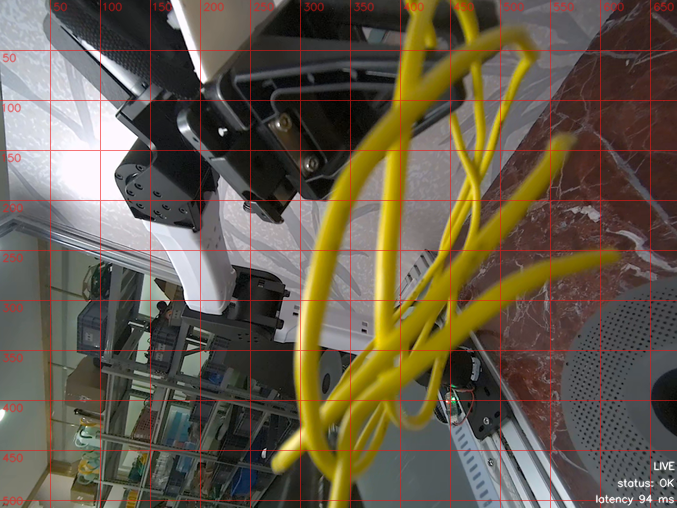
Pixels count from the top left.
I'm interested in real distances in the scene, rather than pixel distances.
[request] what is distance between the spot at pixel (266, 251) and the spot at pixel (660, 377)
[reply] Around 68.4 cm
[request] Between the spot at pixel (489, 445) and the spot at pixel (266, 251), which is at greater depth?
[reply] The spot at pixel (266, 251)
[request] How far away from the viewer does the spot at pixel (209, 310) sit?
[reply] Around 39.8 cm
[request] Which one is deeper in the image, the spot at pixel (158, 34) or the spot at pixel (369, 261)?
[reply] The spot at pixel (369, 261)
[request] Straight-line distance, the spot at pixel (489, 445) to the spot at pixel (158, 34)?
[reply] Around 57.5 cm
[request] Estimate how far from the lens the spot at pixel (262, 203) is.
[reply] Around 16.0 cm
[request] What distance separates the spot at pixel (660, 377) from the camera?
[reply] Around 28.1 cm
